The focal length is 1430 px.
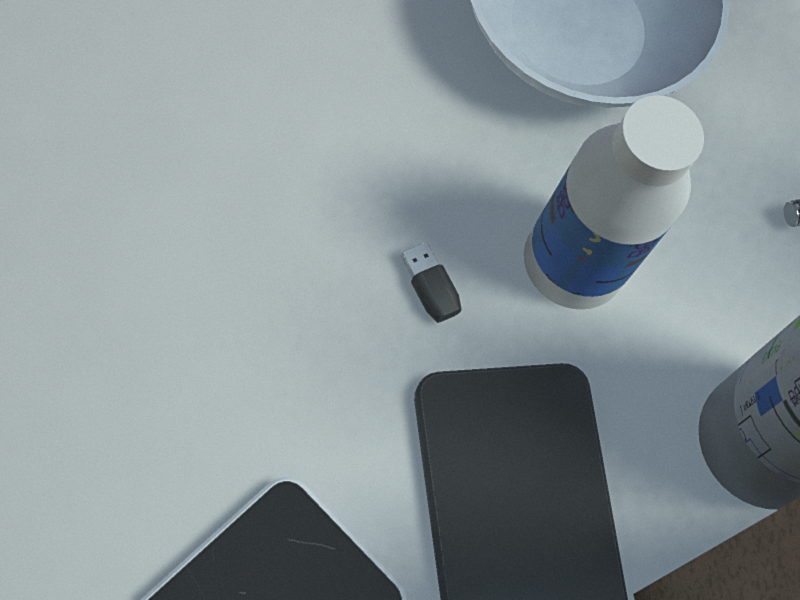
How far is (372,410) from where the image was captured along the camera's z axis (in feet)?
1.892

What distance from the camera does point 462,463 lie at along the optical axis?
566 millimetres

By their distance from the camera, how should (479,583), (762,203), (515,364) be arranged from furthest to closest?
(762,203) > (515,364) > (479,583)

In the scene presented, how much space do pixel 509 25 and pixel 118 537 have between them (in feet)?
0.937

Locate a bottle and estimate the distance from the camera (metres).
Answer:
[614,203], 0.527 metres

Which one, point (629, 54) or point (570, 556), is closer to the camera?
point (570, 556)

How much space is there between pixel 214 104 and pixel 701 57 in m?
0.213

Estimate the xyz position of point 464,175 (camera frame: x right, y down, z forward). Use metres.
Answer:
(0.028, -0.054, 0.623)

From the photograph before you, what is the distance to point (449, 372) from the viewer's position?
58.0 centimetres

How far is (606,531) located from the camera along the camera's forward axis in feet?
1.853

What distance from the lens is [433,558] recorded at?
558 millimetres

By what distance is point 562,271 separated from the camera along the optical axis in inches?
22.90

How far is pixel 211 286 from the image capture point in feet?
1.920

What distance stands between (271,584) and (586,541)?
0.125 meters

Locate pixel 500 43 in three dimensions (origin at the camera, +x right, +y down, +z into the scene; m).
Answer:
(0.043, -0.109, 0.607)

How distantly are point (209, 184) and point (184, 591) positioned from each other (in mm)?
172

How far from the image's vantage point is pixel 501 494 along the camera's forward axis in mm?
564

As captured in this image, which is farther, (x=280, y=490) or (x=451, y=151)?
(x=451, y=151)
